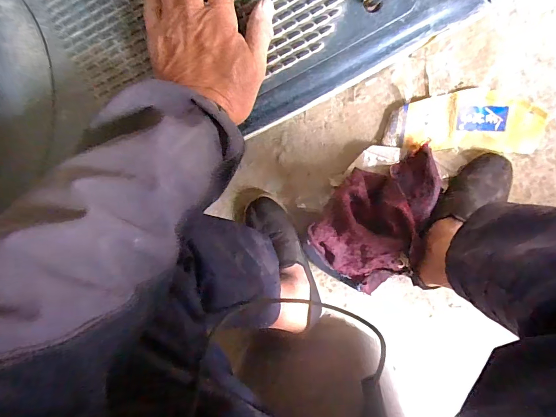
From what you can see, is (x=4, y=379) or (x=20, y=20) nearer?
(x=4, y=379)

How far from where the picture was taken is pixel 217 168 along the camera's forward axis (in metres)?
0.271

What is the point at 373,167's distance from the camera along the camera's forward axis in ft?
1.943

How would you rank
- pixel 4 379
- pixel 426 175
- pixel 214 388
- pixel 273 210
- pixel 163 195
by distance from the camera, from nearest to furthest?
pixel 4 379 → pixel 163 195 → pixel 214 388 → pixel 426 175 → pixel 273 210

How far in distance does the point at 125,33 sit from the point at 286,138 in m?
0.341

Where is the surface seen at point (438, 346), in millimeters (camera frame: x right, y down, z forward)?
(295, 253, 640)

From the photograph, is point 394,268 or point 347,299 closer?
point 394,268

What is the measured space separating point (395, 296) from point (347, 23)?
0.522 metres

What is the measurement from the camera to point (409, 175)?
0.578 meters

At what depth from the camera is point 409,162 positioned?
0.577m

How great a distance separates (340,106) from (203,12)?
1.229 ft

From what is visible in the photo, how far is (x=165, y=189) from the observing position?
0.222 metres

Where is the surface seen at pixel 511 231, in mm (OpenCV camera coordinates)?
(252, 25, 376)

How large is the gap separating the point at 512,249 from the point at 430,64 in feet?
1.174

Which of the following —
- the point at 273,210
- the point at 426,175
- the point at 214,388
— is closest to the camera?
the point at 214,388

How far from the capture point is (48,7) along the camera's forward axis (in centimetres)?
31.6

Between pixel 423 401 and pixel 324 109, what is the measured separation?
21.58 inches

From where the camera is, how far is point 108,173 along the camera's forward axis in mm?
209

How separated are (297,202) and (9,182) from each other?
0.408 meters

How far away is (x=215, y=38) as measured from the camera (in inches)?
10.54

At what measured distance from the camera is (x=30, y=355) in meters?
0.146

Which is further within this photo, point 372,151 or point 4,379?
point 372,151

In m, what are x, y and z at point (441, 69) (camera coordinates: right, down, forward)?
(0.270, -0.229, 0.575)
